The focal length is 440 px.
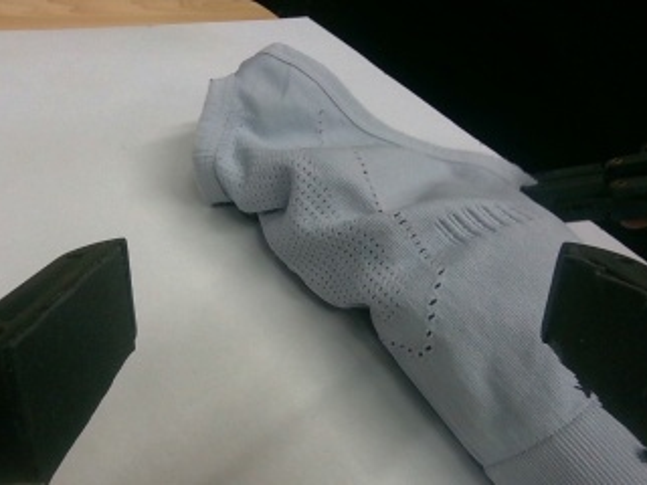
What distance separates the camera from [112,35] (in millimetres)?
345

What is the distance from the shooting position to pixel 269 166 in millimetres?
224

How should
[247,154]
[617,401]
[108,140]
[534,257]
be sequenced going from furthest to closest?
[108,140], [247,154], [534,257], [617,401]

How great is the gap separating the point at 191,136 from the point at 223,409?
0.604ft

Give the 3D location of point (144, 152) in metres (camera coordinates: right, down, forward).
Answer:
(-0.110, -0.055, 0.263)

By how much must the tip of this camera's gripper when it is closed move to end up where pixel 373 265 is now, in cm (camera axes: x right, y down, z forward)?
(1.9, 0.3, 8.8)

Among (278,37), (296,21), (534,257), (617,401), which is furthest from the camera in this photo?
(296,21)

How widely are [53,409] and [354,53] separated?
0.477m

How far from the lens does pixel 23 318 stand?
0.202ft

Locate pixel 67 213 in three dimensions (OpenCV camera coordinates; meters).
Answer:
(-0.129, -0.015, 0.214)

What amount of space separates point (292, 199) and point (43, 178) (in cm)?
13.4

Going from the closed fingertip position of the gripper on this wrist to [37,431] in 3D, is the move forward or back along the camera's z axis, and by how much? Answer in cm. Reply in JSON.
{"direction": "back", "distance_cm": 5.3}

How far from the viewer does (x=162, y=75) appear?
0.328m

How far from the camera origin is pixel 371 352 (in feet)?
0.725

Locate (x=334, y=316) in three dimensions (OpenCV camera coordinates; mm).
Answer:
(5, 38, 228)

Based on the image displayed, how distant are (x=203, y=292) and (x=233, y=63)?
9.65 inches

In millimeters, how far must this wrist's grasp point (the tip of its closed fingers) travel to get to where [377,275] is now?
89

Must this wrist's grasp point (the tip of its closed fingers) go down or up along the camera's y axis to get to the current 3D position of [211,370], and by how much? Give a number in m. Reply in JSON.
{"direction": "down", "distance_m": 0.047}

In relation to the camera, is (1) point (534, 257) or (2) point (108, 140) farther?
(2) point (108, 140)

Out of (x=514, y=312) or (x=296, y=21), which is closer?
(x=514, y=312)

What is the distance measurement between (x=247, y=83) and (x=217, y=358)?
0.151m

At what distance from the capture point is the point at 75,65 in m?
0.301

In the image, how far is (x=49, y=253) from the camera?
0.642 ft

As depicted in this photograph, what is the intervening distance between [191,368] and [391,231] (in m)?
0.106

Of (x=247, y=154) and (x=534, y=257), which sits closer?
(x=534, y=257)

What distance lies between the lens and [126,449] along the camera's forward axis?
6.07 inches

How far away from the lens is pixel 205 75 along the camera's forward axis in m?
0.347
